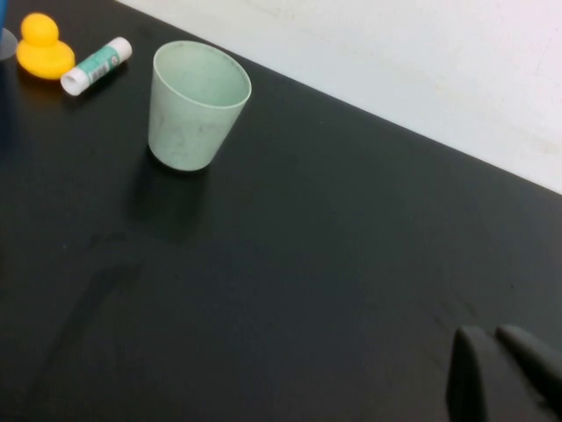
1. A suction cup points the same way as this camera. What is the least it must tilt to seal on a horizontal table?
about 46°
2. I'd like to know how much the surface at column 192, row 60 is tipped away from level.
about 66°
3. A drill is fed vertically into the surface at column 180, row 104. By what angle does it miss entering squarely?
about 83°
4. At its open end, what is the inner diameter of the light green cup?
about 8 cm
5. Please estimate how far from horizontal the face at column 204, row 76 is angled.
about 69°
